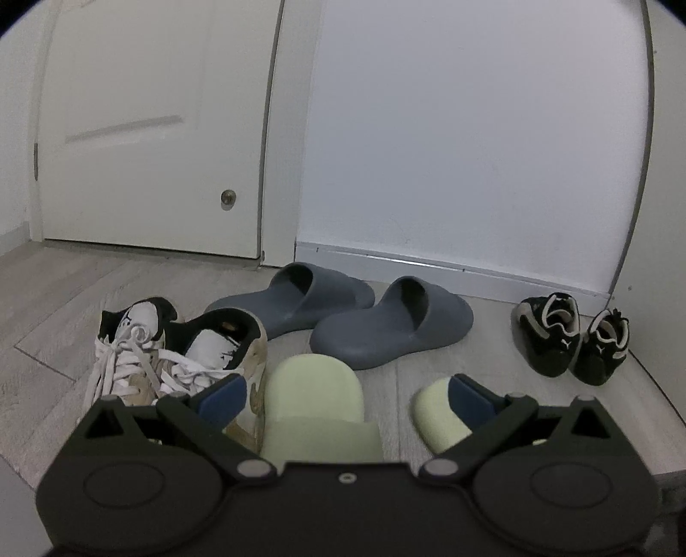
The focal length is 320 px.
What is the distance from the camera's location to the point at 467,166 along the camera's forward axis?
511 mm

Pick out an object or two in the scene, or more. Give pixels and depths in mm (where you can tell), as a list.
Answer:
- wood floor (56, 309)
- white laced sneakers (171, 355): 221 mm

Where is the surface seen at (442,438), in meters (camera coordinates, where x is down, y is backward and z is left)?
(0.143, -0.291, -0.091)

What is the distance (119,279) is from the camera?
1.599ft

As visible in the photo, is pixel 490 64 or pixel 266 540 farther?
pixel 490 64

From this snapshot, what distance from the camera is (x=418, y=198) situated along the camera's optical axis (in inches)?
21.50

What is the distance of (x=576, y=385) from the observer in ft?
1.266

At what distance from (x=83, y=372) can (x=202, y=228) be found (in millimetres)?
376

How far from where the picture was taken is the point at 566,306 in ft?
1.403

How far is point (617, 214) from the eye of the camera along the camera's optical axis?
507 mm

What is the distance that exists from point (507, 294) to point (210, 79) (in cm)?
71.2

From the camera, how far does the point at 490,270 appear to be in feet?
1.945

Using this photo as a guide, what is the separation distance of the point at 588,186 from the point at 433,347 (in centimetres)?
47.5

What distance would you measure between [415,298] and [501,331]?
18.9 centimetres

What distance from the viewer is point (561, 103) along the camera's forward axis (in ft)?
1.412

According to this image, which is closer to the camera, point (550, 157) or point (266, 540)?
point (266, 540)

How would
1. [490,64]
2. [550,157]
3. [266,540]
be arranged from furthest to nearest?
[550,157] > [490,64] > [266,540]

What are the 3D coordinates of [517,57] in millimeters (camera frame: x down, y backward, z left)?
(-436, -403, -302)
